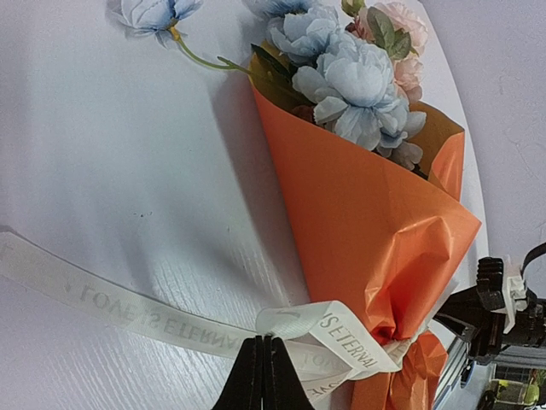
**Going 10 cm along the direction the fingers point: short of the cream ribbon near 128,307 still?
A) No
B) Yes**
A

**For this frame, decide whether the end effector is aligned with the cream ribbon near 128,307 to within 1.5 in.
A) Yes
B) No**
B

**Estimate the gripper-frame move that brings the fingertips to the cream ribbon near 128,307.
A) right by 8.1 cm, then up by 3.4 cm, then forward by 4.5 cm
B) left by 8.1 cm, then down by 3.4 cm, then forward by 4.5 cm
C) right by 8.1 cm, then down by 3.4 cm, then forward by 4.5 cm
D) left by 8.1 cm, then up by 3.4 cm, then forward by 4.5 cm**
B

